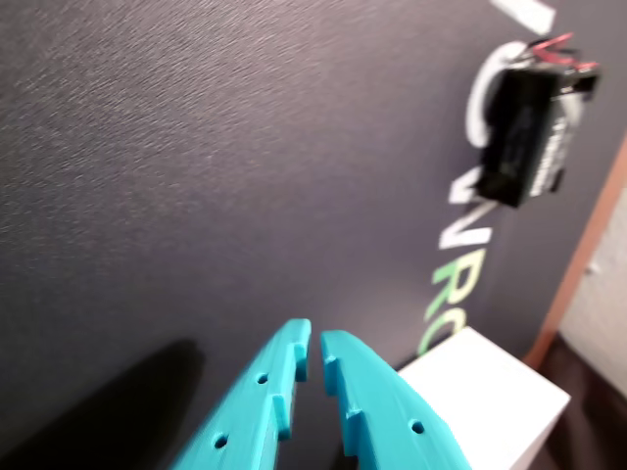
What's the camera's distance to the battery pack @ (532, 125)?

~16.9 cm.

The spot at pixel (469, 159) or the spot at pixel (95, 251), farther from camera?

The spot at pixel (469, 159).

What's the distance to the spot at pixel (78, 84) from the camera position?

~7.8 cm.

